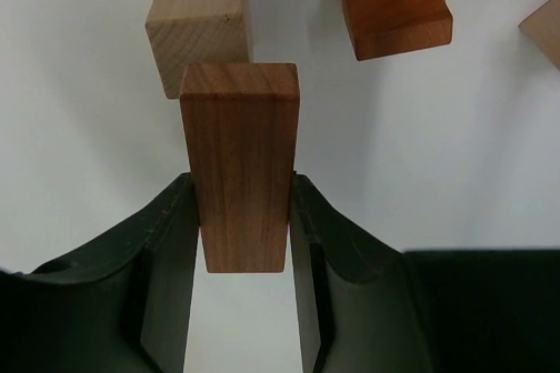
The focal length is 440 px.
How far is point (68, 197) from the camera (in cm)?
22.7
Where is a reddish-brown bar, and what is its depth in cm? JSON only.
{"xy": [240, 162], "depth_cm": 12.3}
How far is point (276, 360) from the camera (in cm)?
38.2
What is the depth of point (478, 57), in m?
0.172
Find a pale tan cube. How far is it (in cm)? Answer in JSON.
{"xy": [199, 29], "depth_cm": 12.9}
